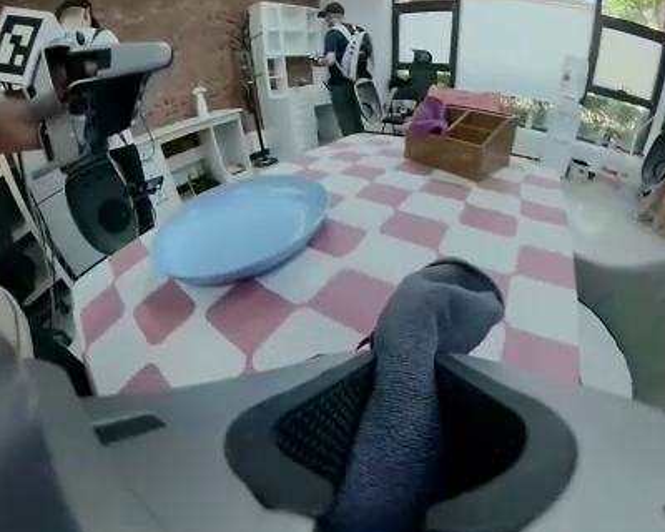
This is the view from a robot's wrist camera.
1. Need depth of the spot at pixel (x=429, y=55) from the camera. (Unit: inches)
It's 84.8 inches away.
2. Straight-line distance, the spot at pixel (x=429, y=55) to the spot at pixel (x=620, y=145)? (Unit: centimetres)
roughly 270.7 centimetres
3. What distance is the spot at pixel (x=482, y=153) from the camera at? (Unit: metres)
I'd estimate 0.353 metres.
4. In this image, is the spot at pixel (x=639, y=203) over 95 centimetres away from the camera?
Yes.
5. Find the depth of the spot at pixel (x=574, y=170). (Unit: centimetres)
It's roughly 179.1 centimetres from the lens.
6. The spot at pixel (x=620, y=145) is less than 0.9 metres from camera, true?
No.
